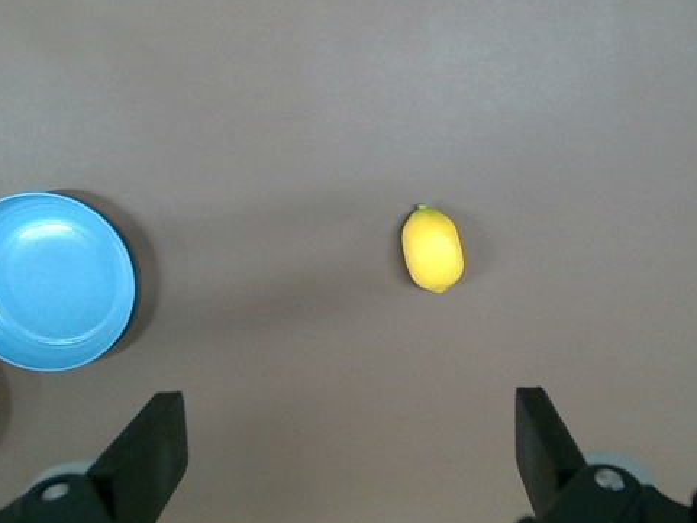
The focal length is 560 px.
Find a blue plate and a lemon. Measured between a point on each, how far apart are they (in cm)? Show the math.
Blue plate: at (42, 274), depth ≈ 60.7 cm
Lemon: at (432, 248), depth ≈ 54.8 cm
Difference in the image plane ≈ 42.2 cm
Depth difference = 60.7 − 54.8 = 5.9 cm
Total distance = √(difference in the image plane² + depth difference²) = √(42.2² + 5.9²) = 42.6 cm
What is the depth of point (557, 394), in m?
0.631
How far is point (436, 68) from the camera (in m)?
0.591
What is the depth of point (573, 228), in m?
0.610
